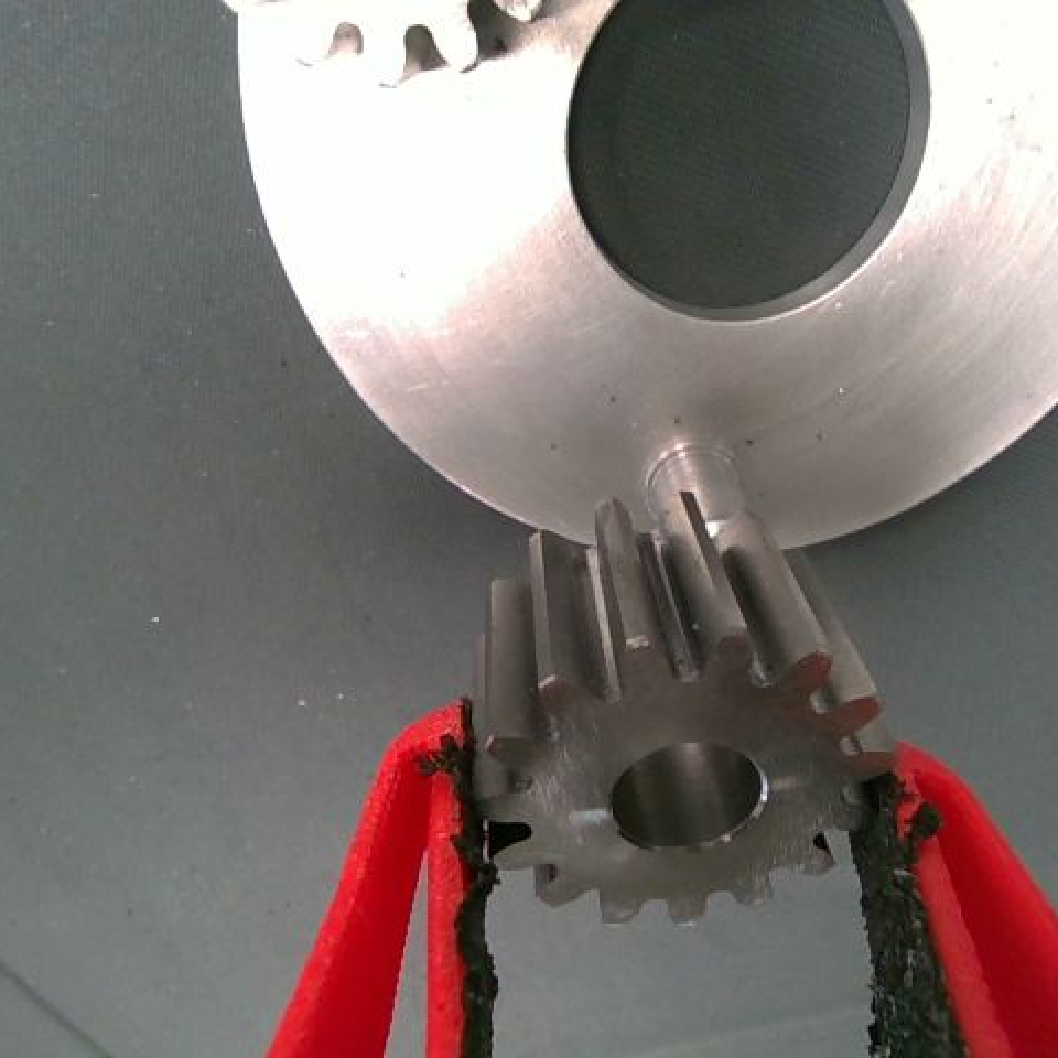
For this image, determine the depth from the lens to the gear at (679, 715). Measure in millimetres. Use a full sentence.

The camera is separated from the gear at (679, 715) by 77 millimetres.

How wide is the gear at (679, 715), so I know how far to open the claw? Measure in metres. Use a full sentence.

The span of the gear at (679, 715) from edge to edge is 0.04 metres.

